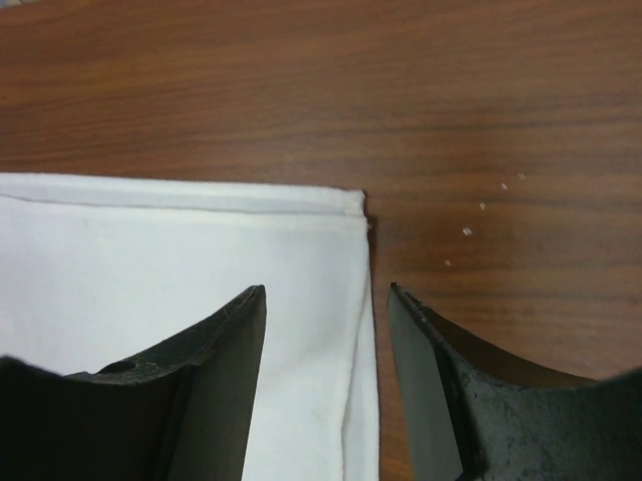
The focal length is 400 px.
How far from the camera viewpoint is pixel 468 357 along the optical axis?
0.264ft

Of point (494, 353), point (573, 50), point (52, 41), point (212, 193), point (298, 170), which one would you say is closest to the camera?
point (494, 353)

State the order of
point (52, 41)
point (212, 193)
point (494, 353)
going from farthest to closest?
point (52, 41) > point (212, 193) > point (494, 353)

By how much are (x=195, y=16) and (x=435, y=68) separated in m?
0.141

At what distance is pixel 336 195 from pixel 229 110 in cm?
8.1

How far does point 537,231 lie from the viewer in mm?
183

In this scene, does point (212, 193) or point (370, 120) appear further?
point (212, 193)

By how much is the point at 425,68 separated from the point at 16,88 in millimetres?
289

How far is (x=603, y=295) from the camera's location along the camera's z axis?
0.585ft

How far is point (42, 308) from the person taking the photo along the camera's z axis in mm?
311

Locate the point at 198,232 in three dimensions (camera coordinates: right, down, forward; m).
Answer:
(-0.082, -0.009, 0.247)

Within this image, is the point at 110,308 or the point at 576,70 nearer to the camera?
the point at 576,70

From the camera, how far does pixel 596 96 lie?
16.6 centimetres

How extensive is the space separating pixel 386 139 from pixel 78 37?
0.217 metres

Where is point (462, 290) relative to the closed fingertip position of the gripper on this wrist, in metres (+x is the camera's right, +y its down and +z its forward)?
(0.069, 0.004, 0.050)

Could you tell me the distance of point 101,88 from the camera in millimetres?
255

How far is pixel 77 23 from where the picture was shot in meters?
0.253

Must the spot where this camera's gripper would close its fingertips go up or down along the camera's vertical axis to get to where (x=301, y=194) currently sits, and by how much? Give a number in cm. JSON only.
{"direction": "up", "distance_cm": 4.7}

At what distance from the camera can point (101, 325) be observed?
0.955 ft

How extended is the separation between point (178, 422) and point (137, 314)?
23.9 cm

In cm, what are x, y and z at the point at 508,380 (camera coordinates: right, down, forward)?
(2.8, 2.1, 6.1)

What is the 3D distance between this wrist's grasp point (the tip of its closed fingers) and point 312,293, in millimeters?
78

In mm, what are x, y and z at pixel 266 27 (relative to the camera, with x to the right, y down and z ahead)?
(-34, -118, 210)

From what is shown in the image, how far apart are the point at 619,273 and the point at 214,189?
21.4 cm

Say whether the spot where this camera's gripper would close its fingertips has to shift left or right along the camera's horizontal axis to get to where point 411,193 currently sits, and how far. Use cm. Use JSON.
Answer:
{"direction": "right", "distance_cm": 4.3}

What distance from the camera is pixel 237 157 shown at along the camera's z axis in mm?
230

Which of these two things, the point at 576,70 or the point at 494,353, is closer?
the point at 494,353
